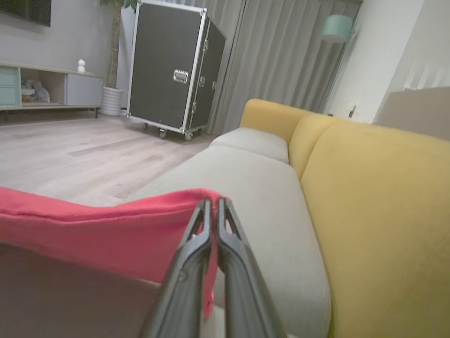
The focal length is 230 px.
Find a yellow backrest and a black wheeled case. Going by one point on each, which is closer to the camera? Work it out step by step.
Yellow backrest: pixel (408, 191), depth ≈ 40.4 cm
Black wheeled case: pixel (179, 40), depth ≈ 222.0 cm
Compare the depths: 40.4 < 222.0
Closer to the camera: yellow backrest
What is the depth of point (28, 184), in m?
1.172
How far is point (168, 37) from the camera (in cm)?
223.6
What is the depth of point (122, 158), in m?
1.794
